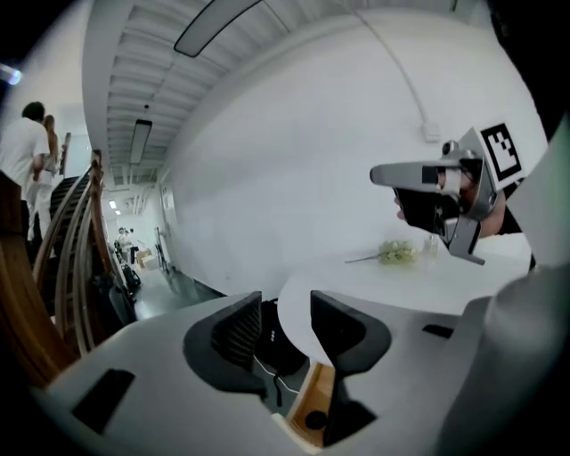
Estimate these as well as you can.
**Question:** distance from point (x=206, y=247) to point (x=297, y=292)? In centimeters, please. Digits only.
**Answer:** 151.9

**Question:** distance from point (x=207, y=118) to point (x=362, y=146)? In centimeters, please. Digits only.
**Answer:** 160.3

**Question:** distance from point (x=198, y=239) to point (x=240, y=268)? In centimeters, please. Digits only.
**Answer:** 87.6

**Question:** From the camera's viewpoint, is point (x=210, y=146) closer in than point (x=206, y=247)? True or false?
**Answer:** true

